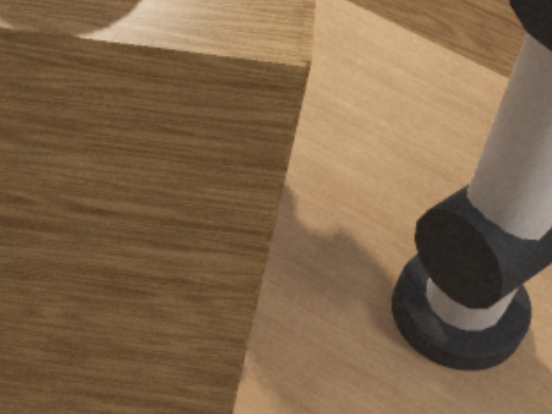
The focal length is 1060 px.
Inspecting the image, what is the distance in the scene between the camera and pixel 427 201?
1.233 meters

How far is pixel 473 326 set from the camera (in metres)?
1.083

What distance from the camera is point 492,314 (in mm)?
1071

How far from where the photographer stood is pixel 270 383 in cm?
105.7

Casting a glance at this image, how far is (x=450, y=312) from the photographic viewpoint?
3.528 feet

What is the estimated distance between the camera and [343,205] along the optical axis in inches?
47.75

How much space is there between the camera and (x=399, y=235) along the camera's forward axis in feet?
3.927

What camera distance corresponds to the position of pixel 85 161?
0.570 metres
